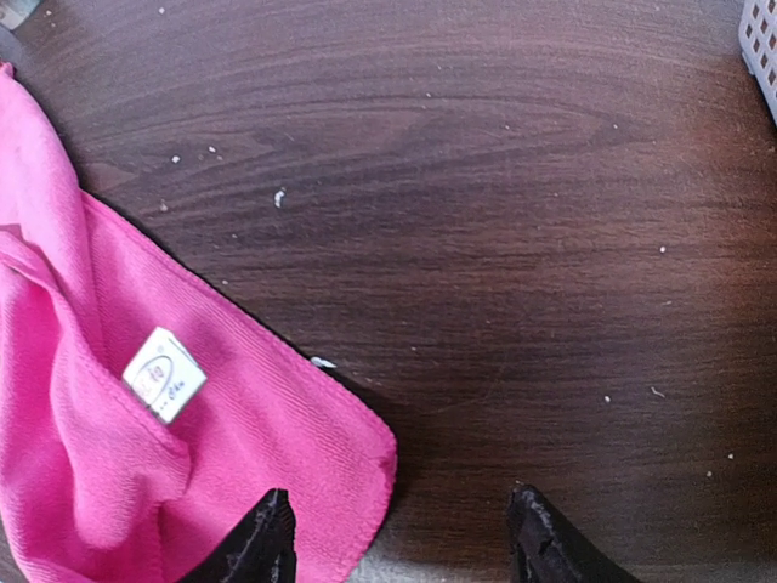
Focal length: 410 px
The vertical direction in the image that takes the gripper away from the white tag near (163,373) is down.
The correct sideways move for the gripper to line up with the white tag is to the left.
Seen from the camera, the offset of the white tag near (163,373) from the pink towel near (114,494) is 1.6 cm to the right, 4.1 cm up and 1.9 cm forward.
